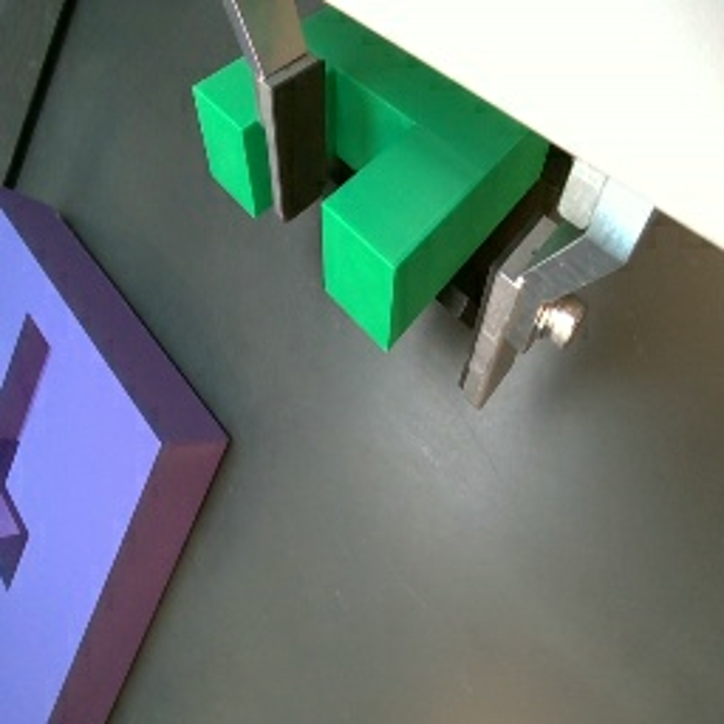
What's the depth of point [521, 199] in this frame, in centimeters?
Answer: 19.6 cm.
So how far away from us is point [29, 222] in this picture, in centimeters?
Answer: 30.4 cm.
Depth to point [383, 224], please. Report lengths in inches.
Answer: 5.2 in.
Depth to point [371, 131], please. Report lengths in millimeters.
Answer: 172 mm.
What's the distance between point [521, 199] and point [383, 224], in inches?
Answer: 3.7 in.
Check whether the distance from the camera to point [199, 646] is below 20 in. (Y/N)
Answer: Y.
